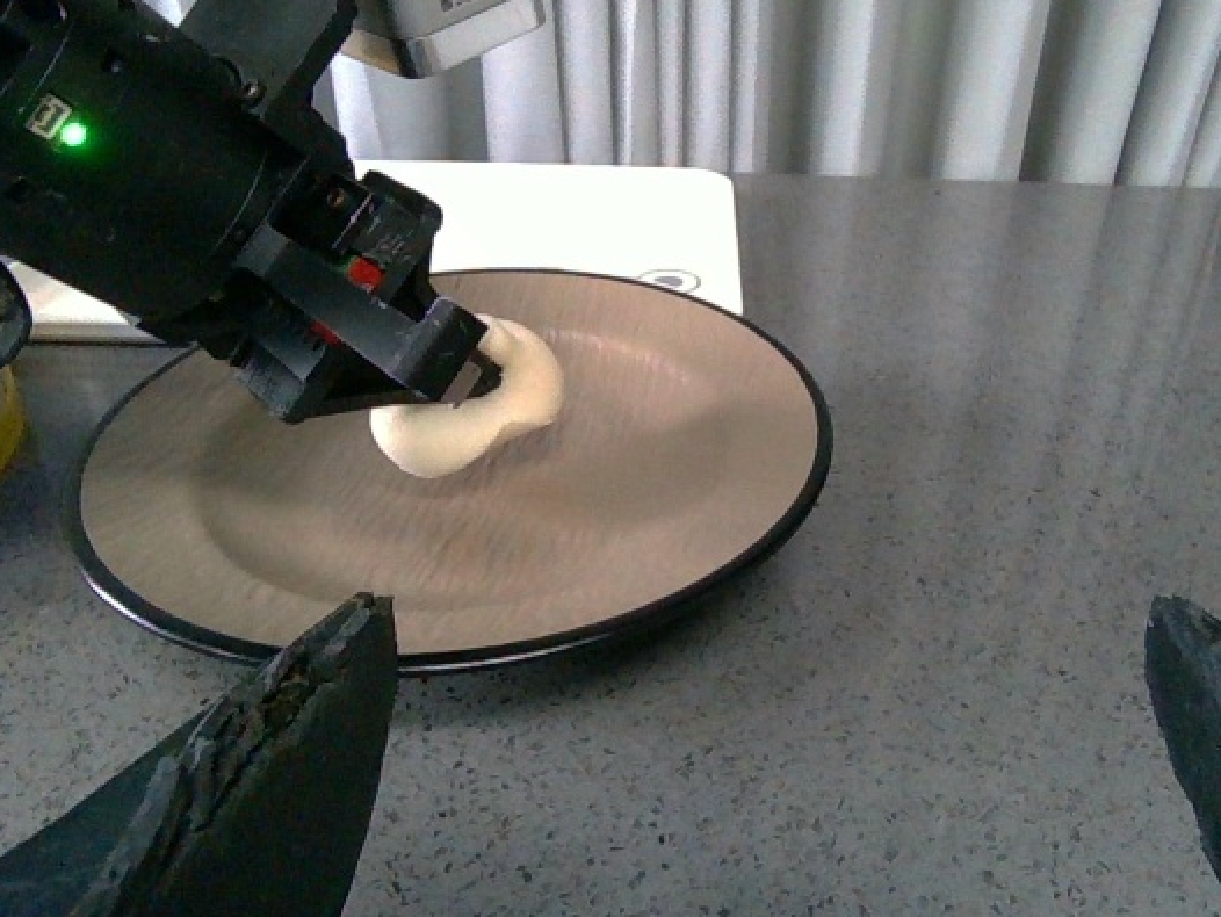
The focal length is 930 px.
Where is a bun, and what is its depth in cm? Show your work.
Position in the image: (481, 419)
Edges: (404, 472), (543, 342)
Size in pixels = sqrt((543 - 404)^2 + (472 - 342)^2) = 190 px
Physical size ≈ 6.0 cm
Distance from the camera = focal length * physical size / size in pixels = 930 * 6.0 / 190 = 29.4 cm
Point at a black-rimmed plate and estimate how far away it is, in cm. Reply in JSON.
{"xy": [676, 474], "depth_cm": 30.0}
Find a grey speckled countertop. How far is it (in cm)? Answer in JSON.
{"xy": [1045, 428], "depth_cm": 38.3}
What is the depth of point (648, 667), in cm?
26.1
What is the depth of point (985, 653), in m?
0.268
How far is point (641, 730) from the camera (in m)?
0.242
